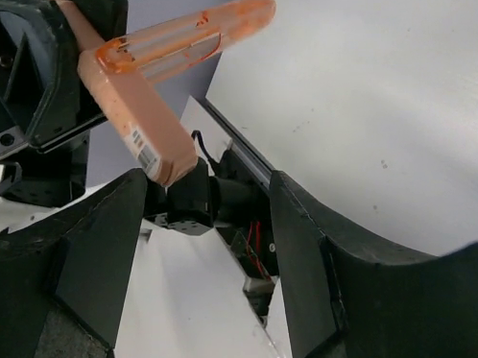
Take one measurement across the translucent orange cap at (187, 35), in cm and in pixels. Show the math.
Actual span ≈ 1.7 cm
Opposite edges: (181, 17), (197, 63)
Span in pixels = √((197 - 181)² + (63 - 17)²) = 49 px
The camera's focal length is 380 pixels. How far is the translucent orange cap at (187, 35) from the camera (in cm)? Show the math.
Distance from the camera = focal length × actual span / span in pixels = 380 × 1.7 / 49 = 13.2 cm
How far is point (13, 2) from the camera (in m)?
0.123
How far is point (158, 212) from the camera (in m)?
0.399
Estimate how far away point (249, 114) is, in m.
0.555
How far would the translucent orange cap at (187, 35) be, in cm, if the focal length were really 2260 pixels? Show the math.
Distance from the camera = focal length × actual span / span in pixels = 2260 × 1.7 / 49 = 78.4 cm
